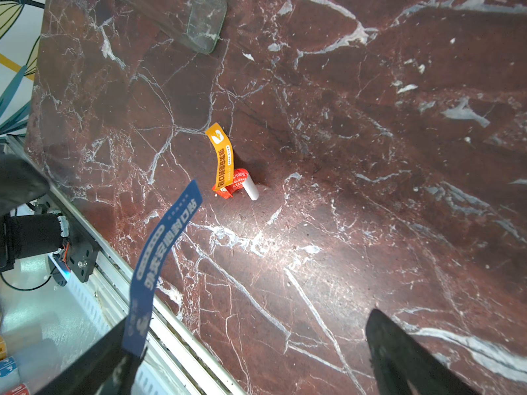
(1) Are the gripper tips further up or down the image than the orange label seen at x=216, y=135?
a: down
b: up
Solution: a
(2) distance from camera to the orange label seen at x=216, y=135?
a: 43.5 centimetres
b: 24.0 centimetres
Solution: b
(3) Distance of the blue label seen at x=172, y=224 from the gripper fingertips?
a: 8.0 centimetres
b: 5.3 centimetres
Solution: b
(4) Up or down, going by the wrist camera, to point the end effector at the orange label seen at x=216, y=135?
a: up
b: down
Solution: a
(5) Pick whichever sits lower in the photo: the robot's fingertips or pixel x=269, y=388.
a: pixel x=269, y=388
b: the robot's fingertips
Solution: a
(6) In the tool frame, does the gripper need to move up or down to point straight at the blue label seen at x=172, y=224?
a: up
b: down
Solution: a
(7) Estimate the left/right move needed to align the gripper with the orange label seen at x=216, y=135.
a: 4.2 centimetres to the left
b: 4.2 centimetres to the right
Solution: a
